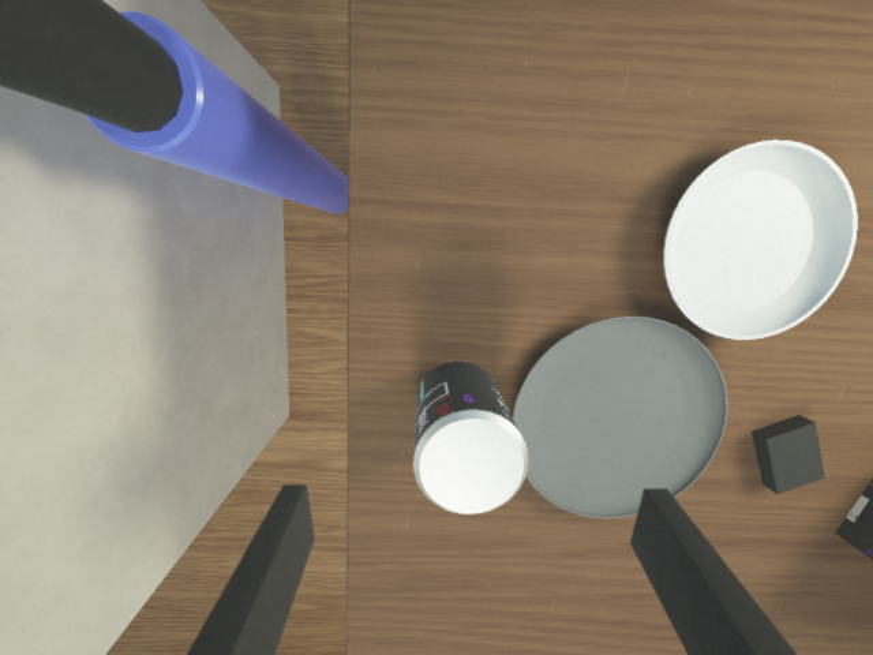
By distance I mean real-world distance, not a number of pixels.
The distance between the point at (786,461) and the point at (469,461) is 32.3 centimeters.
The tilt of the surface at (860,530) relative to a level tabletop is 90°.
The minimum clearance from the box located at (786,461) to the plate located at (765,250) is 9.8 centimeters.
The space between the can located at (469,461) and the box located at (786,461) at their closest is 24.5 centimeters.
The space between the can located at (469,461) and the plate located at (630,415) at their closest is 1.2 centimeters.
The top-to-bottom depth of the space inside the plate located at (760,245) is 1.6 centimeters.
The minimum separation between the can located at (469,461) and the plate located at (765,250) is 16.1 centimeters.
